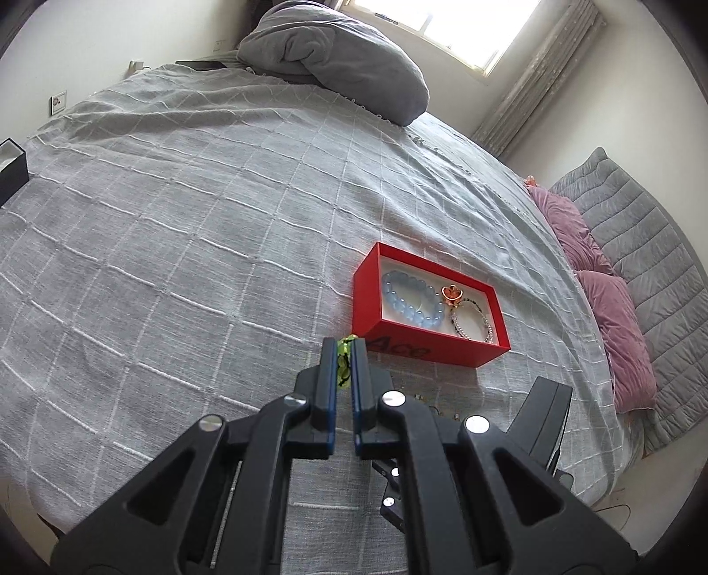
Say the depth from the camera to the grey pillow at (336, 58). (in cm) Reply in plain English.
Looks like 56.8cm.
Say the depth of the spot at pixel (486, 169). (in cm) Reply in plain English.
Looks like 102.7cm.
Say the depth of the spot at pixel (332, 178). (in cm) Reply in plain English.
Looks like 40.7cm.
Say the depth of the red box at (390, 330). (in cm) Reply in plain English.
Looks like 22.7cm.
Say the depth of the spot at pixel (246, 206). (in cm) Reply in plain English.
Looks like 29.9cm.
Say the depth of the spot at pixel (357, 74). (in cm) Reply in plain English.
Looks like 60.7cm.
